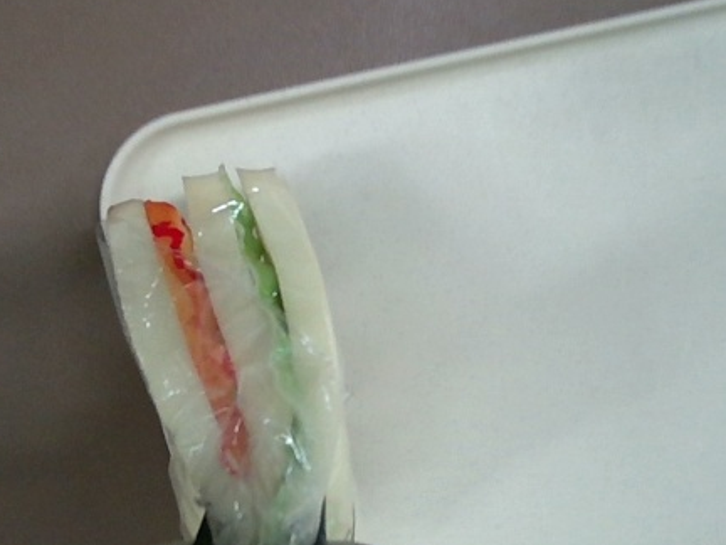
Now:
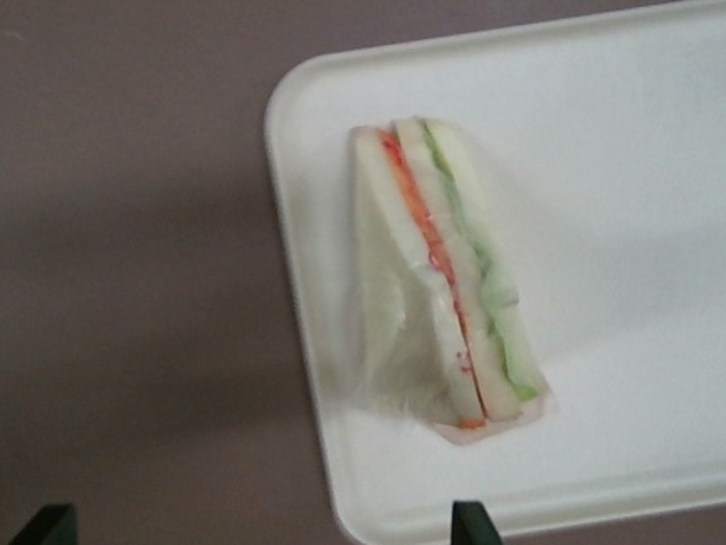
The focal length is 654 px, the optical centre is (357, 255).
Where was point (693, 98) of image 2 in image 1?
[646, 133]
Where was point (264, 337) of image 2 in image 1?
[133, 486]
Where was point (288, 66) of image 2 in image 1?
[130, 128]
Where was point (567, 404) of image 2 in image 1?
[533, 522]
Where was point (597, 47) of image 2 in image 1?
[527, 79]
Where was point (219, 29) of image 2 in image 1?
[29, 85]
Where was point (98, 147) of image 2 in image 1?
out of view
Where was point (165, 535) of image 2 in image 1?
out of view
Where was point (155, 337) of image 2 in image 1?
out of view
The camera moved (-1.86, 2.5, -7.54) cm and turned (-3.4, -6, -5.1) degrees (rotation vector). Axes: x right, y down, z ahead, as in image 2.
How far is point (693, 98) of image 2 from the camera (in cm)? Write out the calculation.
Match in image 1: (646, 133)
Lens distortion: small
Without the rotation = (646, 133) rotated by (3.4, 6, 5.1) degrees = (749, 116)
Shift in x = 749 − 693 = 56 px
Pixels from centre = 749 − 357 = 392 px
Depth = (focal length × move right − pixels from centre × move ahead) / shift = (654 × (-1.86) − 392 × (-7.54)) / 56 = (-1216.44 − (-2955.68)) / 56 = 1739.24 / 56 = 31.1 cm
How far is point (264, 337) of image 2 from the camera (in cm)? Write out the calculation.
Match in image 1: (133, 486)
Lens distortion: small
Without the rotation = (133, 486) rotated by (3.4, 6, 5.1) degrees = (193, 420)
Shift in y = 420 − 337 = 83 px
Pixels from centre = 420 − 255 = 165 px
Depth = (focal length × move down − pixels from centre × move ahead) / shift = (654 × 2.5 − 165 × (-7.54)) / 83 = (1635 − (-1244.1)) / 83 = 2879.1 / 83 = 34.7 cm
